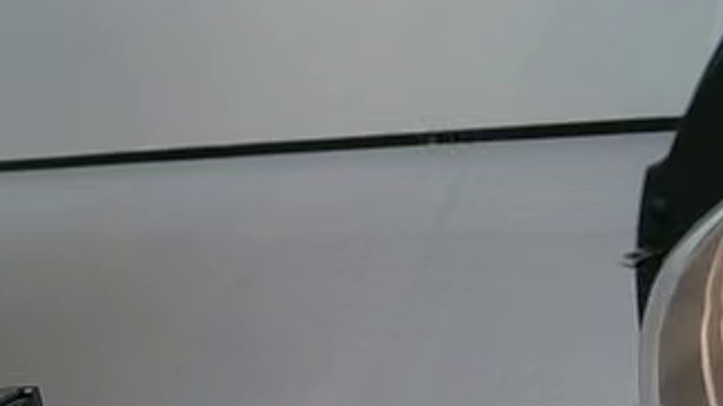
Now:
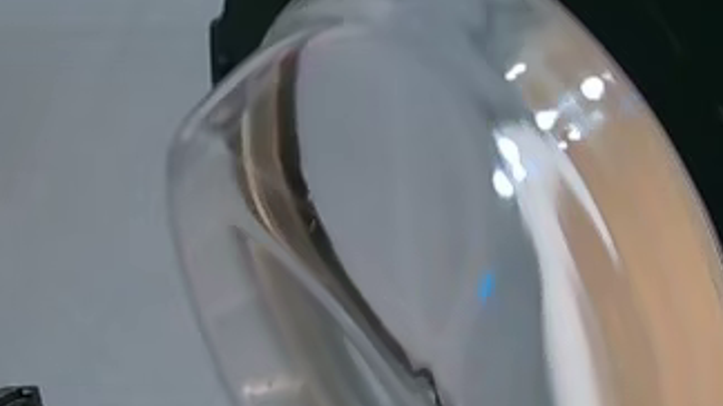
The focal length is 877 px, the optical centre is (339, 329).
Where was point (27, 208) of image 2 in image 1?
[353, 397]
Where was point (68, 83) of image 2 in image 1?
[384, 285]
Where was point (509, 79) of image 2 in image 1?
out of view
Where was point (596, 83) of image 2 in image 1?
out of view
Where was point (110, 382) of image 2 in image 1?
out of view
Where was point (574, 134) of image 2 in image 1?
out of view
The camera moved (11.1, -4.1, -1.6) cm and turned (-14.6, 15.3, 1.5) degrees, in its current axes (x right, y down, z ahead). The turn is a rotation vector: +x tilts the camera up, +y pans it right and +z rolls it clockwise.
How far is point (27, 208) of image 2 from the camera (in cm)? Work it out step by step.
In image 1: (353, 397)
Lens distortion: small
With the camera's turn undone = (353, 397) rotated by (14.6, -15.3, -1.5) degrees = (110, 172)
Parallax in x = 110 − 27 = 83 px
Pixels from centre = 110 − 339 = -229 px
Depth = (focal length × move right − pixels from centre × move ahead) ÷ parallax = (877 × 11.1 − (-229) × (-1.6)) ÷ 83 = (9734.7 − 366.4) ÷ 83 = 9368.3 ÷ 83 = 112.9 cm
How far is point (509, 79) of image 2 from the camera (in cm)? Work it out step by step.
In image 1: out of view, so can't triangulate
Depth by eye ≈ 26.5 cm
